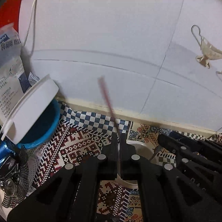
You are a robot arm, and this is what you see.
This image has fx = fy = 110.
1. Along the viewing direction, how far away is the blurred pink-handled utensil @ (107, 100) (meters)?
Its depth is about 0.293 m.
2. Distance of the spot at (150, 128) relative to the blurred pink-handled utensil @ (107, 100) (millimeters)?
Somewhere around 153 mm.
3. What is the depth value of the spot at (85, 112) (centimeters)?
About 30.8 cm.
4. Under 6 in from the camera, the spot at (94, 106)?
nope
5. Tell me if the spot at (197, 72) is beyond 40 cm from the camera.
nope
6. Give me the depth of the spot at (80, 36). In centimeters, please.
About 17.6 cm from the camera.
